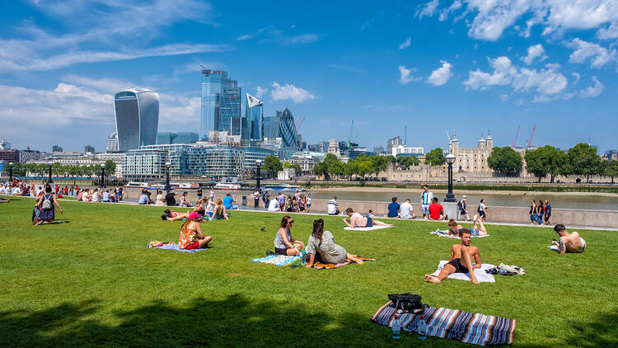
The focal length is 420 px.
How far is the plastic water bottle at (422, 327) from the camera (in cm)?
577.3
